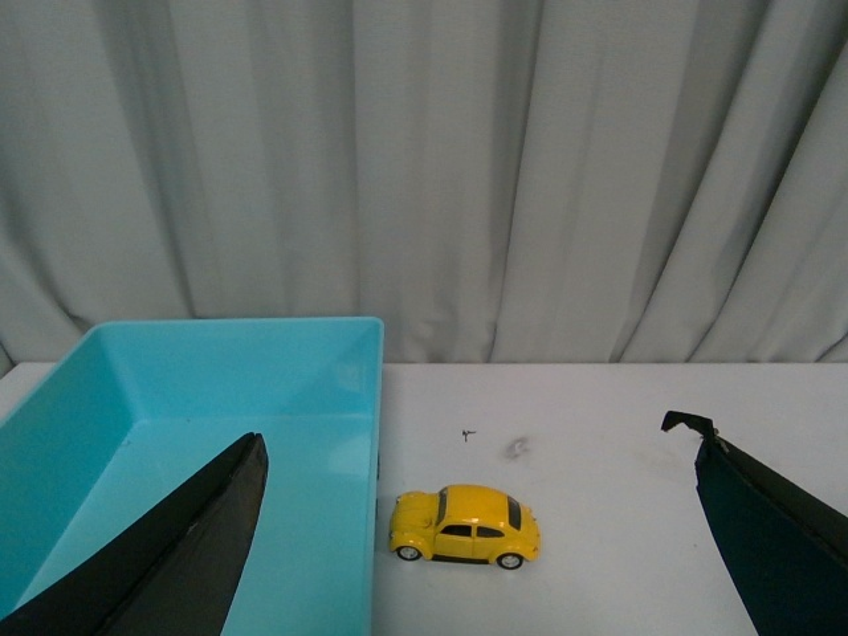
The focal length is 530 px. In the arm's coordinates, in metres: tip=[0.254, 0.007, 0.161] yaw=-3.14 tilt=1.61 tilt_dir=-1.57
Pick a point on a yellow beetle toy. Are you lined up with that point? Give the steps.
Yellow beetle toy: pixel (467, 525)
Going straight down, the gripper lands: below the picture
Error right in the picture ≈ 0.026 m
Error up in the picture ≈ 0.169 m
Picture right, in the arm's axes = (cos(yaw), sin(yaw)) = (cos(-3.14), sin(-3.14)) = (-1.000, -0.002)
Picture up, in the arm's axes = (-sin(yaw), cos(yaw)) = (0.002, -1.000)
Move = error right * picture right + error up * picture up = 0.026 * (-1.000, -0.002) + 0.169 * (0.002, -1.000) = (-0.026, -0.169) m
Goal = tip + move = (0.254, 0.007) + (-0.026, -0.169) = (0.228, -0.162) m
Distance to move = sqrt((-0.026)^2 + (-0.169)^2) = 0.171 m
Lined up (within 0.02 m)? 0.171 >= 0.02, so no
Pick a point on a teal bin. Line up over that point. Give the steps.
Teal bin: pixel (346, 347)
Going straight down, the gripper lands: below the picture
Error right in the picture ≈ -0.070 m
Error up in the picture ≈ 0.315 m
Picture right, in the arm's axes = (cos(yaw), sin(yaw)) = (cos(-3.14), sin(-3.14)) = (-1.000, -0.002)
Picture up, in the arm's axes = (-sin(yaw), cos(yaw)) = (0.002, -1.000)
Move = error right * picture right + error up * picture up = -0.070 * (-1.000, -0.002) + 0.315 * (0.002, -1.000) = (0.071, -0.315) m
Goal = tip + move = (0.254, 0.007) + (0.071, -0.315) = (0.325, -0.308) m
Distance to move = sqrt(0.071^2 + (-0.315)^2) = 0.323 m
Lined up before moving (within 0.02 m)? 0.323 >= 0.02, so no
